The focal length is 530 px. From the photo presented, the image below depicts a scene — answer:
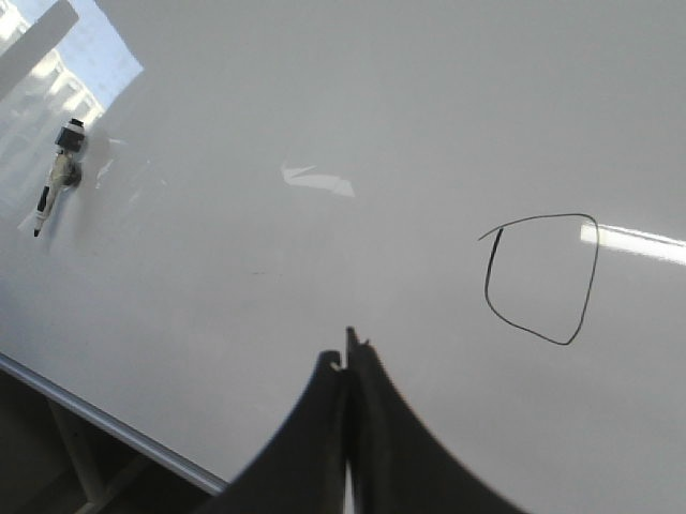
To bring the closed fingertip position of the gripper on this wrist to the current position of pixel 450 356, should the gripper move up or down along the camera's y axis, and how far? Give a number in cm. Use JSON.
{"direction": "down", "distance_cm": 5.3}

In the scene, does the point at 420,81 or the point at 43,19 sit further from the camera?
the point at 43,19

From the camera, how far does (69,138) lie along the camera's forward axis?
583 mm

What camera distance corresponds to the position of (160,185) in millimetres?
550

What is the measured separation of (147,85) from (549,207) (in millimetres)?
428

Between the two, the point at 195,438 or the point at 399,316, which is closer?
the point at 399,316

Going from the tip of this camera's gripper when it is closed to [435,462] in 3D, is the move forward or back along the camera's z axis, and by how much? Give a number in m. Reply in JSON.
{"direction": "back", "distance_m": 0.045}

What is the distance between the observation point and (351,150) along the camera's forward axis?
454mm

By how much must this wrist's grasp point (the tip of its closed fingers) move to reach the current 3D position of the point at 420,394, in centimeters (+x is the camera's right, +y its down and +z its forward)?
(6.0, 8.4, 29.2)

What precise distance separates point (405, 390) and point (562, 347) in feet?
0.396

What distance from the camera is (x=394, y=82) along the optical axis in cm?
44.2

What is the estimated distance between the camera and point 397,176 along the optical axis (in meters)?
0.433

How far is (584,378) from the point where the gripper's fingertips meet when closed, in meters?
0.297

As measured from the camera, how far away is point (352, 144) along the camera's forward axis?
45.4cm

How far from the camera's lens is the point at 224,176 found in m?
0.514

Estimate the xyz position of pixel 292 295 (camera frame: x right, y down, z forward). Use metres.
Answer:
(-0.042, 0.045, 0.468)

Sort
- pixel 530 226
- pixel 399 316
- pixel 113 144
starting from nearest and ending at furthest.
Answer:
1. pixel 530 226
2. pixel 399 316
3. pixel 113 144

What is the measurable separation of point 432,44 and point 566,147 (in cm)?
13.7

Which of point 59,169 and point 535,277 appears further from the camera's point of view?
point 59,169

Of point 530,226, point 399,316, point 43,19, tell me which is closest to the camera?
point 530,226

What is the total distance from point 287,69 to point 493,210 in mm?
233

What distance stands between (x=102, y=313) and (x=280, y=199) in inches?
9.87

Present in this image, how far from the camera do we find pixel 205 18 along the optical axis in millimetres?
540

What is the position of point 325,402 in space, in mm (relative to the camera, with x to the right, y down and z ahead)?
(-2, 26, 89)

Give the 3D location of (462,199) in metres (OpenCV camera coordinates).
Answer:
(0.095, -0.035, 0.407)

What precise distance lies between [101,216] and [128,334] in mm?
135

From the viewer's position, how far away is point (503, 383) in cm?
38.2
